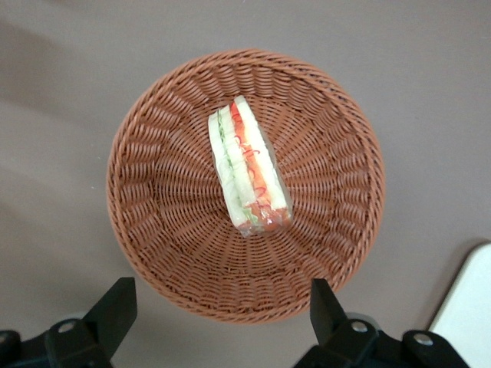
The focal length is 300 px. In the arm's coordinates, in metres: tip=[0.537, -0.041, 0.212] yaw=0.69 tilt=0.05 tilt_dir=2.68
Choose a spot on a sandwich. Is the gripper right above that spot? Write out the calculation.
Sandwich: pixel (248, 168)
Where the gripper would land: (240, 210)
Offset right in the image ≈ 0.012 m
Offset up in the image ≈ 0.058 m
Image right, in the arm's axes = (cos(yaw), sin(yaw)) = (cos(0.69), sin(0.69)) = (0.771, 0.637)
Image up, in the arm's axes = (-sin(yaw), cos(yaw)) = (-0.637, 0.771)
Move = offset right × image right + offset up × image up = 0.012 × (0.771, 0.637) + 0.058 × (-0.637, 0.771) = (-0.028, 0.052) m
New position = tip + move = (0.537, -0.041) + (-0.028, 0.052) = (0.509, 0.011) m
Length of the move = √((-0.028)² + 0.052²) = 0.059 m
Lined up (within 0.02 m)? 0.059 ≥ 0.02, so no
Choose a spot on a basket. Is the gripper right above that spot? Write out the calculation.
Basket: pixel (153, 192)
Where the gripper would land: (240, 210)
Offset right in the image ≈ -0.105 m
Offset up in the image ≈ 0.025 m
Image right, in the arm's axes = (cos(yaw), sin(yaw)) = (cos(0.69), sin(0.69)) = (0.771, 0.637)
Image up, in the arm's axes = (-sin(yaw), cos(yaw)) = (-0.637, 0.771)
Move = offset right × image right + offset up × image up = -0.105 × (0.771, 0.637) + 0.025 × (-0.637, 0.771) = (-0.097, -0.048) m
New position = tip + move = (0.537, -0.041) + (-0.097, -0.048) = (0.440, -0.089) m
Length of the move = √((-0.097)² + (-0.048)²) = 0.108 m
Lined up (within 0.02 m)? 0.108 ≥ 0.02, so no
